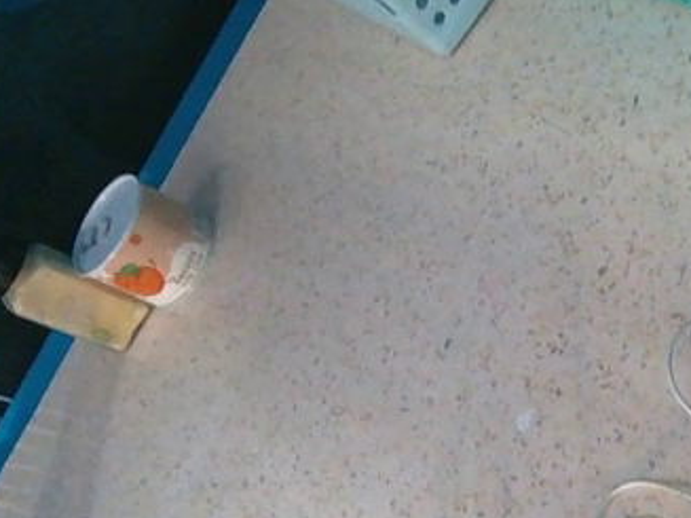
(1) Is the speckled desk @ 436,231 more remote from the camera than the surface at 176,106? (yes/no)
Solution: no
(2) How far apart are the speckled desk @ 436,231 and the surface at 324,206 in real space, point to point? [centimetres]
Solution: Somewhere around 10.8cm.
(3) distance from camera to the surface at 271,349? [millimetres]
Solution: The camera is 493mm from the surface at 271,349.
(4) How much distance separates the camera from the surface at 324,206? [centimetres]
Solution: It's roughly 51.5cm from the lens.
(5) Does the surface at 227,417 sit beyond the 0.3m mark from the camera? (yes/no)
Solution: yes
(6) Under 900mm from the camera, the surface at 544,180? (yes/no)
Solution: yes
